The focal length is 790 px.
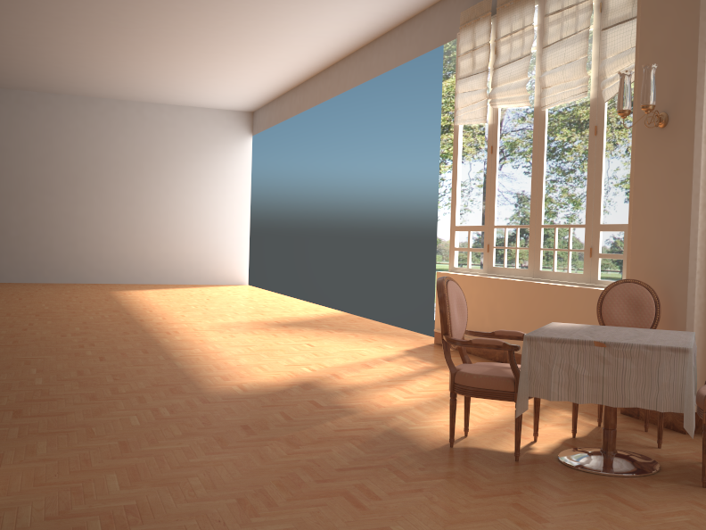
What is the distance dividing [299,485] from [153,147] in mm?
15049

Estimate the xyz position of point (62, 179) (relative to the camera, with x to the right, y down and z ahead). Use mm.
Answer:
(-6152, -1807, 16986)

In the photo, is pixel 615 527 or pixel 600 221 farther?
pixel 600 221

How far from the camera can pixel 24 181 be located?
54.9 feet

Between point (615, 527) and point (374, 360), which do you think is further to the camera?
point (374, 360)

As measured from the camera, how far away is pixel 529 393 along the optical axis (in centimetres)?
389

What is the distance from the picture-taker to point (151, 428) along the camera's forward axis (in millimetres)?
4581

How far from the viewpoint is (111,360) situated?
23.0 feet

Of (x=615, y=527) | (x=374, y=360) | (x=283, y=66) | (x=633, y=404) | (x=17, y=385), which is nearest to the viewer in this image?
(x=615, y=527)

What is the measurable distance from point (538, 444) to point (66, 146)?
14.9m

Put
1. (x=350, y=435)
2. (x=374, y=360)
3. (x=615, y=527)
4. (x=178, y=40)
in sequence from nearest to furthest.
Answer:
1. (x=615, y=527)
2. (x=350, y=435)
3. (x=374, y=360)
4. (x=178, y=40)

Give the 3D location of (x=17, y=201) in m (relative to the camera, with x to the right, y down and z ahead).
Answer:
(-6.98, -1.33, 16.69)

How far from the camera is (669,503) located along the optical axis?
3456 mm

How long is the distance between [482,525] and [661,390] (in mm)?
1129

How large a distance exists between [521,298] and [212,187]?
12.1 metres

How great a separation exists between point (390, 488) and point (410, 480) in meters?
0.16

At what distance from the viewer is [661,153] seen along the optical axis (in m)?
5.00

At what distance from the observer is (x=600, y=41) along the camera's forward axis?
638 cm

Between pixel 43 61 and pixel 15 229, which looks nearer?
pixel 43 61

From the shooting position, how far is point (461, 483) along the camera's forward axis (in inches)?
145

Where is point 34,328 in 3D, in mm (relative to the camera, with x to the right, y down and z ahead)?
(-3603, 721, 9073)

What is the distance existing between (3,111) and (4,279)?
3478mm

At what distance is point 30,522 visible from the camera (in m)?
3.07
